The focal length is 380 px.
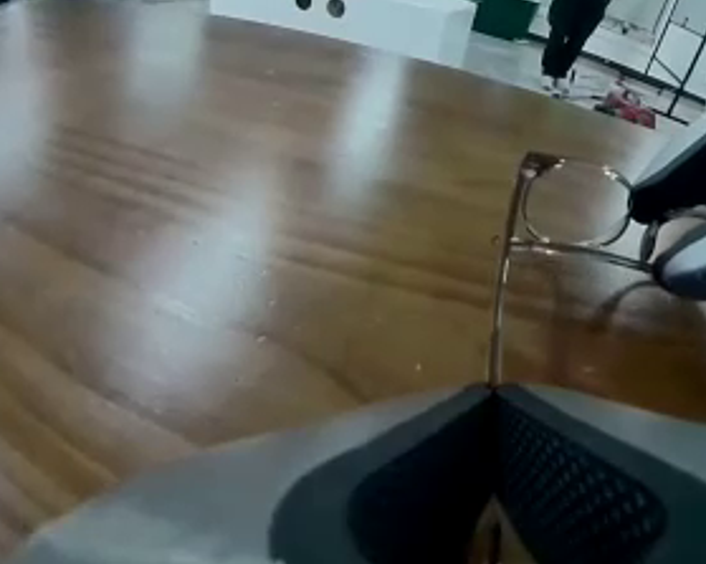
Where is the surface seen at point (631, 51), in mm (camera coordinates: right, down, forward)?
(3012, -2533, 2968)

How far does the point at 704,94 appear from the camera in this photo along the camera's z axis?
2.687 meters

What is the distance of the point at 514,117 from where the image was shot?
29.7cm

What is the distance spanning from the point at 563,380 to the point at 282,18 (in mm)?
2288

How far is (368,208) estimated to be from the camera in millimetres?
198

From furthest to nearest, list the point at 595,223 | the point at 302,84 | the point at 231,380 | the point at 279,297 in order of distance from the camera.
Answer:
1. the point at 302,84
2. the point at 595,223
3. the point at 279,297
4. the point at 231,380

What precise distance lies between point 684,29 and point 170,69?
375.8 centimetres

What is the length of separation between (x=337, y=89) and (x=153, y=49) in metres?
0.199

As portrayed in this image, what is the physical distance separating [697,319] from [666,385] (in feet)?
0.182

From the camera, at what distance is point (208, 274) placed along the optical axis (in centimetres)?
16.5

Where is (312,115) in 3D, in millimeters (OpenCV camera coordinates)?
(-33, -116, 262)

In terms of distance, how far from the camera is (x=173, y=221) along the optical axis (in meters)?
0.183

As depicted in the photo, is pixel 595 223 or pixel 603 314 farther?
pixel 595 223

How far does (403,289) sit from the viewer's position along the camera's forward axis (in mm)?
164

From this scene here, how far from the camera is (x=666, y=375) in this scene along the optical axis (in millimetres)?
132

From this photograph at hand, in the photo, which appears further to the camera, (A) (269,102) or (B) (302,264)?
(A) (269,102)

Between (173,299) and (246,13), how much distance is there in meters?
2.378

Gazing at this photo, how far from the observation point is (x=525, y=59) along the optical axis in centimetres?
299.9

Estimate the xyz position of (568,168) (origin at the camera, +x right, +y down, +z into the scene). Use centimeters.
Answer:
(15.7, -8.1, 24.3)

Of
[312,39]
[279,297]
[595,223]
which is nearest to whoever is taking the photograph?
[279,297]

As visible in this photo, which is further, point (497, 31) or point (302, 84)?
point (497, 31)

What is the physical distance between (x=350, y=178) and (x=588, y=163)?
0.194 m

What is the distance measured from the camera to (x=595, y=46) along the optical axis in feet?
10.386
